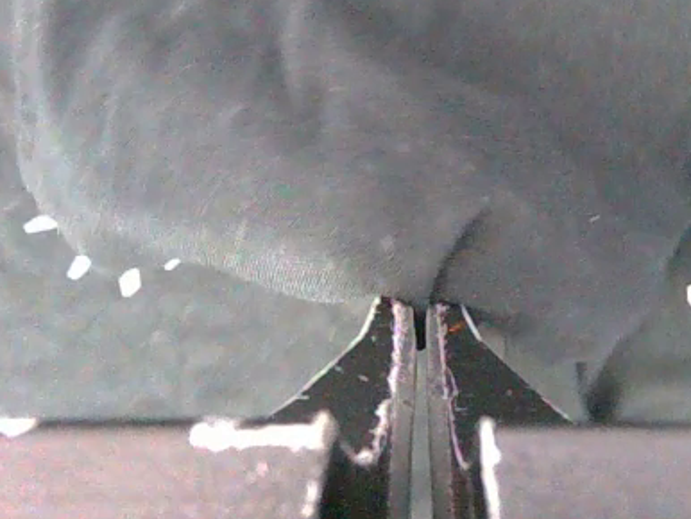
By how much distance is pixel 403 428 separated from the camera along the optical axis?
0.258 ft

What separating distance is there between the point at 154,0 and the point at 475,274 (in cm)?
10.3

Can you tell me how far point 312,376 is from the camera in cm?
24.1

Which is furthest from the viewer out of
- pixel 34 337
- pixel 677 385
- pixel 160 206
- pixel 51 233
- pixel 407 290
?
pixel 34 337

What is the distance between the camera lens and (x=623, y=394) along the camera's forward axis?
208 millimetres

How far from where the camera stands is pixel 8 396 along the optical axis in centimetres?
27.6

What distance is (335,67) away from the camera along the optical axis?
0.529 feet

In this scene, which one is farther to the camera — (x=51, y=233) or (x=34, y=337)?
(x=34, y=337)

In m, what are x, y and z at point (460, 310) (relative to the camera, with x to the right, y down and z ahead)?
(0.021, 0.009, 0.125)

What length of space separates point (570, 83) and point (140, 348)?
6.63 inches

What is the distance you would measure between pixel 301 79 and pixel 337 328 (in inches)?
3.74

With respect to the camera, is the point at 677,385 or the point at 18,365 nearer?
the point at 677,385

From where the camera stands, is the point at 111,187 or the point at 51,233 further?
the point at 51,233

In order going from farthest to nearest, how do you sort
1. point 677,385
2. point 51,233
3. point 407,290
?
point 51,233 → point 677,385 → point 407,290

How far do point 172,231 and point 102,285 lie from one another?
0.304 feet

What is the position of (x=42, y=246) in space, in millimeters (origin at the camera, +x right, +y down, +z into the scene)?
(-99, -5, 244)

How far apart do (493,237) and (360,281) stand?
0.100ft

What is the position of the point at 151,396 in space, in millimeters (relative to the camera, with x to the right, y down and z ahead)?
(-68, 48, 261)

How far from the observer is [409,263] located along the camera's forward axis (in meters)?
0.145

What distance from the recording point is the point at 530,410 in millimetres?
81

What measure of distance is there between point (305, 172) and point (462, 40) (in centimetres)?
5.6

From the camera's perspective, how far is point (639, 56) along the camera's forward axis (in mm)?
169

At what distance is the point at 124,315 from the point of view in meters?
0.249
